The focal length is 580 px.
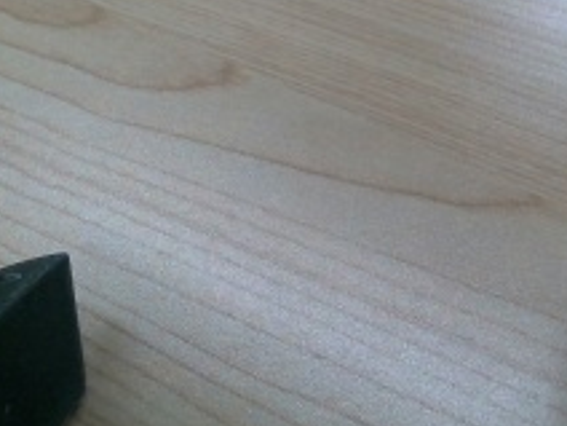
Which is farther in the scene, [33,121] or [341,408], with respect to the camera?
[33,121]

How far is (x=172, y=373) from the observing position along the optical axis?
97 millimetres

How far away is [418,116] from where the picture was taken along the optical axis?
115 millimetres

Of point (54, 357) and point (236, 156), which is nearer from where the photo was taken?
point (54, 357)

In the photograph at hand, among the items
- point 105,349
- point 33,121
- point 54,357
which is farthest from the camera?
point 33,121

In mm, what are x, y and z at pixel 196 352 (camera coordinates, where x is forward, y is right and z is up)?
(98, -14, -23)

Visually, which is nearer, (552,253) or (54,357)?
(54,357)

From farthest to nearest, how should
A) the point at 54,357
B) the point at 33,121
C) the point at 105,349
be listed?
the point at 33,121, the point at 105,349, the point at 54,357

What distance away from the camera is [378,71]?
12.0 centimetres

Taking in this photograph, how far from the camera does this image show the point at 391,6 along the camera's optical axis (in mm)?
127

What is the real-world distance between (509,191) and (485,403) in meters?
0.039

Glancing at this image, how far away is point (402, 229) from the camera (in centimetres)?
10.5

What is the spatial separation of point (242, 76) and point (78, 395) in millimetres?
68

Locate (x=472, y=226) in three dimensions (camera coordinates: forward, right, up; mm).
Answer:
(105, 34, -2)

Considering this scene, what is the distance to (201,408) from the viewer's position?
94 mm

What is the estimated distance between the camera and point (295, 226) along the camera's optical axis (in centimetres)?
10.7

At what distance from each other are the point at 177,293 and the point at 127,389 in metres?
0.018

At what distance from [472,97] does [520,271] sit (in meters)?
0.037

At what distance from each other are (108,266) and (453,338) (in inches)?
2.43

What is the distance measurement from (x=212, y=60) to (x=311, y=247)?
4.7 centimetres

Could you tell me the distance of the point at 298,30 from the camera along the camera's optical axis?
0.125 meters

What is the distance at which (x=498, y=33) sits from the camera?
122 mm

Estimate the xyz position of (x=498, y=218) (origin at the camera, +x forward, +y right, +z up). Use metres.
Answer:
(0.105, 0.040, -0.001)
